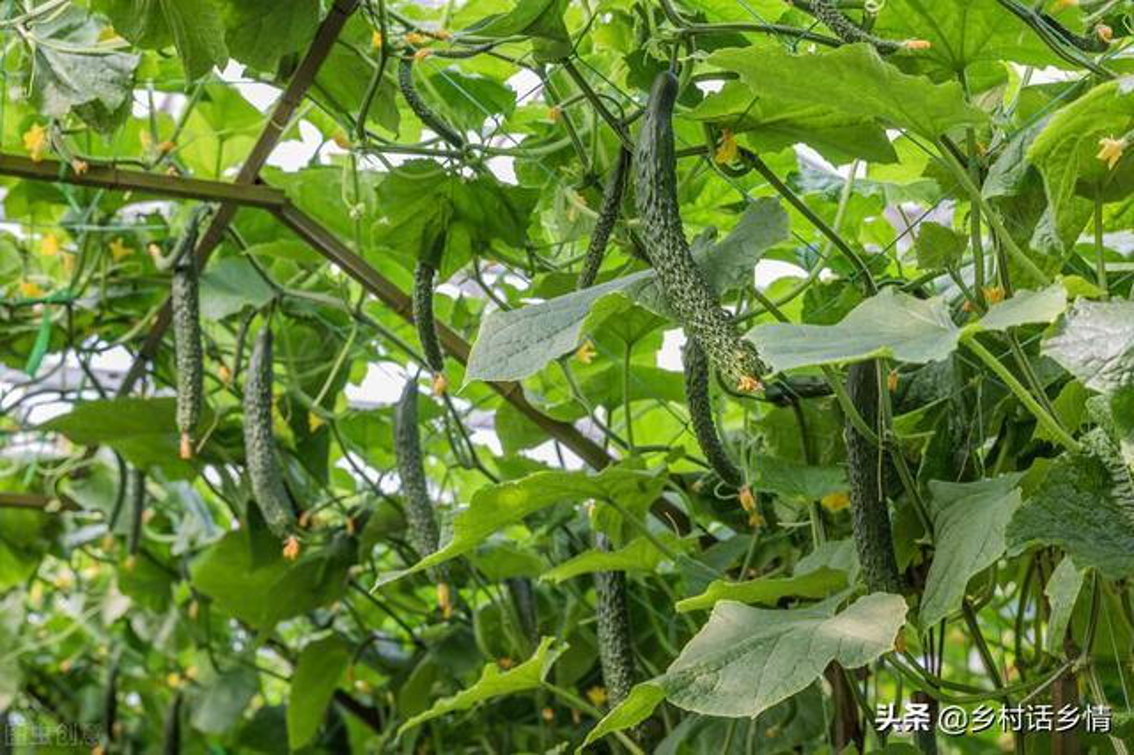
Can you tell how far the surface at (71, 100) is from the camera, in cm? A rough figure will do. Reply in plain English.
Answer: Looking through the camera, the surface at (71, 100) is about 240 cm away.
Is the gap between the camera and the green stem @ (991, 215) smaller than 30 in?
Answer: no
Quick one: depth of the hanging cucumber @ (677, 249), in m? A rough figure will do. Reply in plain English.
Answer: From where the picture was taken, the hanging cucumber @ (677, 249) is about 1.80 m away.
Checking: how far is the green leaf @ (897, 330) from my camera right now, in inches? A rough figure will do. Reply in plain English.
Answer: In camera coordinates, the green leaf @ (897, 330) has a depth of 65 in.
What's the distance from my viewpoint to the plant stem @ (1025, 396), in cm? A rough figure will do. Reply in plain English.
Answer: The plant stem @ (1025, 396) lies at roughly 176 cm from the camera.
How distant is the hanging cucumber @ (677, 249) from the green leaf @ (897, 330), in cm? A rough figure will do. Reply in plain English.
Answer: Measured point to point, the green leaf @ (897, 330) and the hanging cucumber @ (677, 249) are 22 cm apart.
